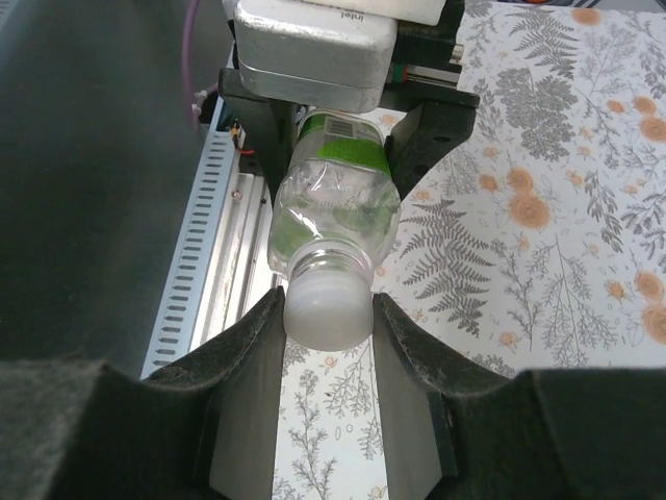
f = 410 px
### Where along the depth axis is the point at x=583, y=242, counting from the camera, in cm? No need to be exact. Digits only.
45

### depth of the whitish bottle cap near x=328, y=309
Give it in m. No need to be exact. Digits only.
0.14

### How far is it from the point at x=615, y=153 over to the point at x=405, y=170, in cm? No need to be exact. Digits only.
44

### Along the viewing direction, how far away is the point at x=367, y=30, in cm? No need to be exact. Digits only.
10

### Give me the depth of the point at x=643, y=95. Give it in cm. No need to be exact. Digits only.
54

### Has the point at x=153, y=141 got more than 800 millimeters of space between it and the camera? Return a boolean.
False

